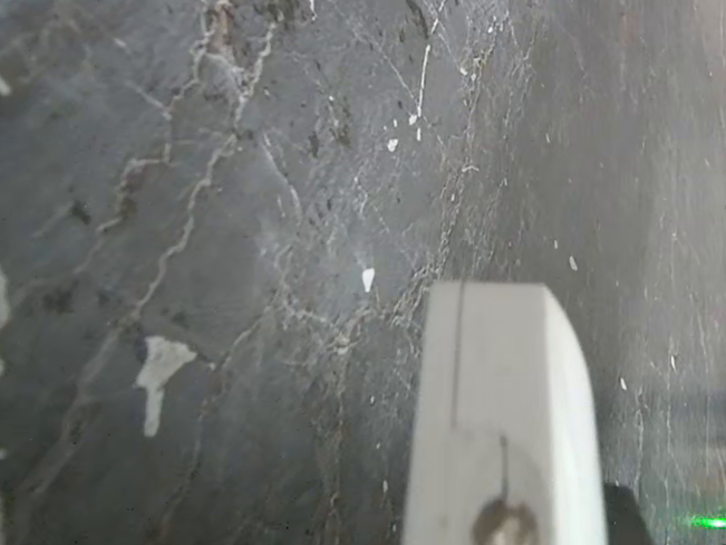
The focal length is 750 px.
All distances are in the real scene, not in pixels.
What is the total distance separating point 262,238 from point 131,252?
2.3cm

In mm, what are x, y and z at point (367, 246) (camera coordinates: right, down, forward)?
(2, -5, 145)

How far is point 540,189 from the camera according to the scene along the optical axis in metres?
0.218

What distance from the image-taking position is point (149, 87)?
0.349ft

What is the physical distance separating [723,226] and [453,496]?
509 mm

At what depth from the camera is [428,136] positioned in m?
0.166

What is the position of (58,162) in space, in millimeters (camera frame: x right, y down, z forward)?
(-34, -13, 96)

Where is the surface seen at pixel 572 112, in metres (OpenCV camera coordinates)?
(0.073, -0.052, 0.248)

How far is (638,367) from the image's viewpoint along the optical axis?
11.21 inches

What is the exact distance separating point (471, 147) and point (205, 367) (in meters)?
0.092

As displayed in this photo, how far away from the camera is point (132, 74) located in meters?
0.104

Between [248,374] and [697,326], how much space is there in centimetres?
33.4

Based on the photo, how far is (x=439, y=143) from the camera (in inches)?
6.70

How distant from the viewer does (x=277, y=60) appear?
0.417 ft

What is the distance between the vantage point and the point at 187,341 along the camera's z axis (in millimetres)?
111

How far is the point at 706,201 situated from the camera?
451 mm

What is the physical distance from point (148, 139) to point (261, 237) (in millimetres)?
24
